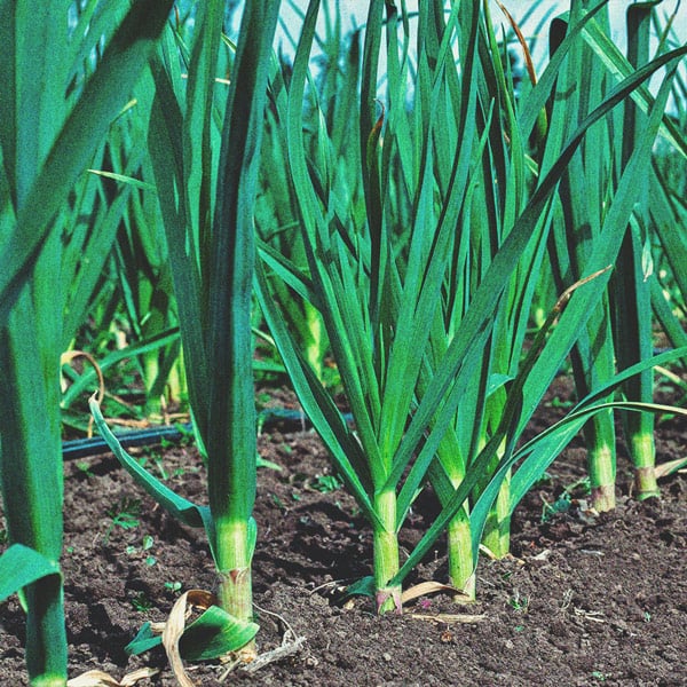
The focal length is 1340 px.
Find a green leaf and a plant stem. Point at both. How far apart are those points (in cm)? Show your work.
Green leaf: at (154, 483), depth ≈ 81.3 cm
Plant stem: at (386, 553), depth ≈ 88.8 cm
Offset in the image plane ≈ 15.4 cm
Depth offset = 88.8 − 81.3 = 7.5 cm
Distance = √(offset in the image plane² + depth offset²) = √(15.4² + 7.5²) = 17.1 cm
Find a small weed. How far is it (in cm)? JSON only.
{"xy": [124, 515], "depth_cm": 112.8}
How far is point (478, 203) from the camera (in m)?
0.94
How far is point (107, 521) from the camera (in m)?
1.13
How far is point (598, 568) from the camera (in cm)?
99.3
